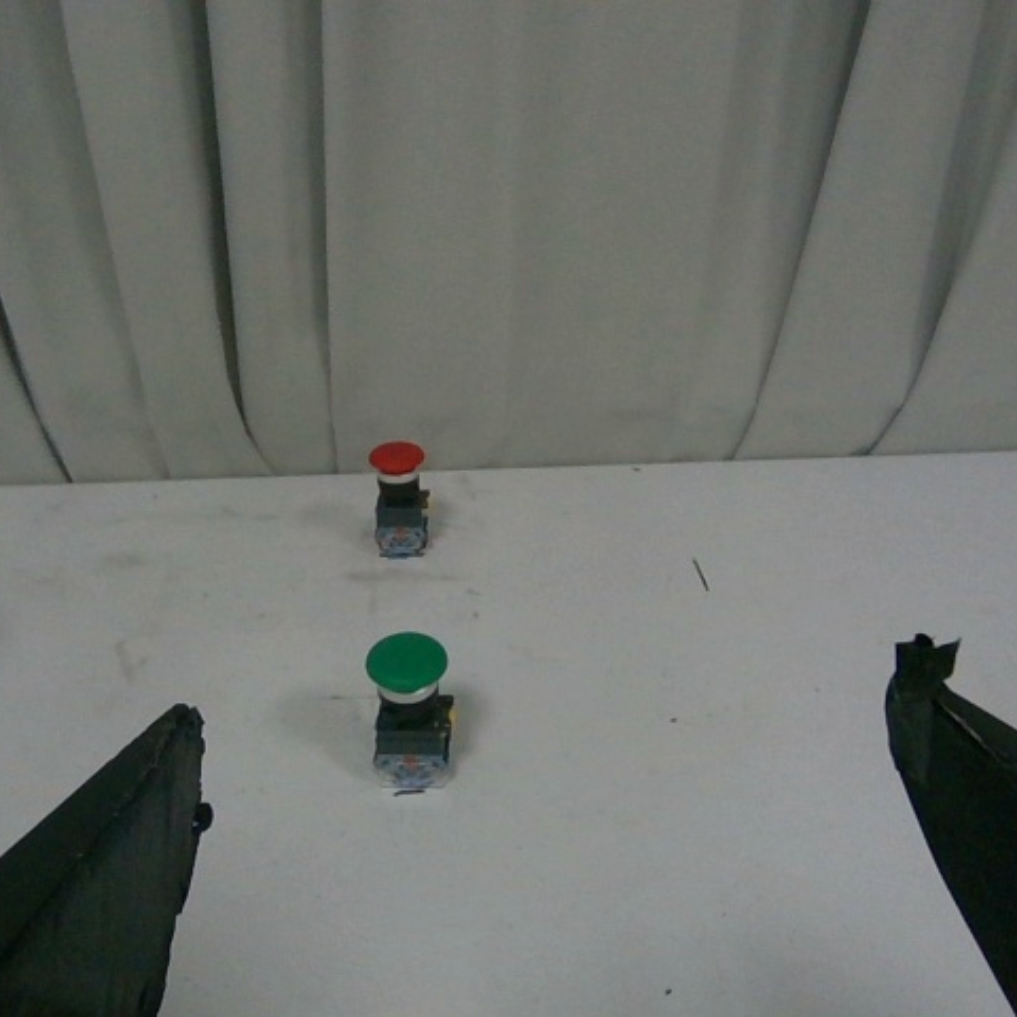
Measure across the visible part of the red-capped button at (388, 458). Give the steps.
Physical span ≈ 3.6 cm
Edge pixels: (369, 458), (422, 458)
Span in the image = 422 − 369 = 53 px
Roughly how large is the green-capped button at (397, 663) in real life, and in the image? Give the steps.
Physical span ≈ 3.6 cm
Edge pixels: (367, 663), (445, 663)
Span in the image = 445 − 367 = 78 px
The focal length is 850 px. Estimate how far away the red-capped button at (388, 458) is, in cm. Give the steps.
Distance = focal length × physical span / span in the image = 850 × 3.6 / 53 = 57.7 cm
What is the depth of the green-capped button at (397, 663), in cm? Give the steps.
Distance = focal length × physical span / span in the image = 850 × 3.6 / 78 = 39.2 cm
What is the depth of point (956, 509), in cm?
63.7
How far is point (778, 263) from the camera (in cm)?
60.2
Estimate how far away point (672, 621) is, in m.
0.532
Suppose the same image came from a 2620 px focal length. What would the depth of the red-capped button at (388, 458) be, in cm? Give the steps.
Distance = focal length × physical span / span in the image = 2620 × 3.6 / 53 = 178.0 cm
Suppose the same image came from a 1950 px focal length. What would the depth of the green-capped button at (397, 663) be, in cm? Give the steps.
Distance = focal length × physical span / span in the image = 1950 × 3.6 / 78 = 90.0 cm
